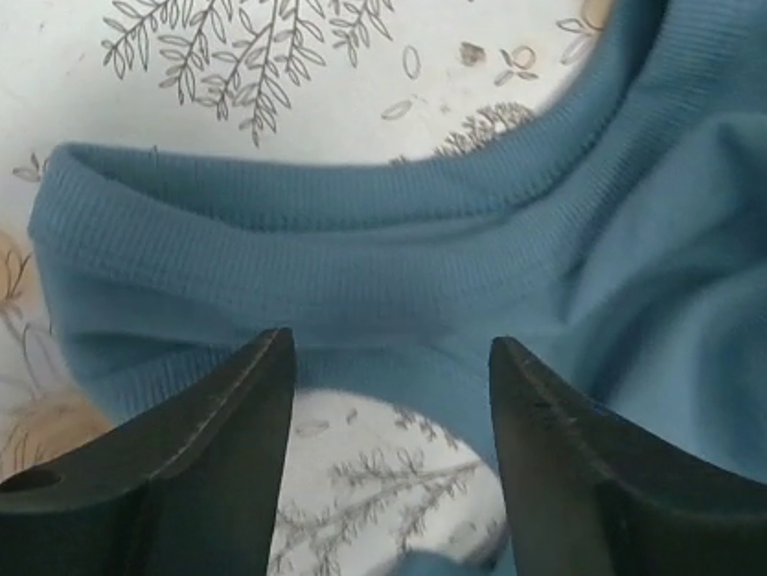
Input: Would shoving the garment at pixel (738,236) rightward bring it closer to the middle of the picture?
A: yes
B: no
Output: B: no
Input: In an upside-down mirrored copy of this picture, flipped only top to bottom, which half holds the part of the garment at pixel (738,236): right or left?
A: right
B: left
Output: A: right
